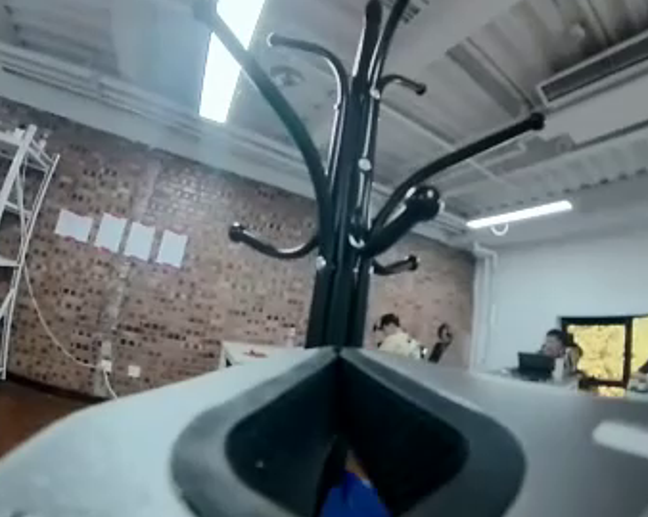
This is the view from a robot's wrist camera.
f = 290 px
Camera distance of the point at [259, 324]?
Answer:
Maybe 258.1 cm.
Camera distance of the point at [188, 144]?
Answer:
Maybe 228.6 cm.
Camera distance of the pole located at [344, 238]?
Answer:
Maybe 25.0 cm.
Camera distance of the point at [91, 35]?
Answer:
Maybe 147.4 cm.
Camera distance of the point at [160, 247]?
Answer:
Maybe 219.4 cm.
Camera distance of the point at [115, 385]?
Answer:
Maybe 196.0 cm.
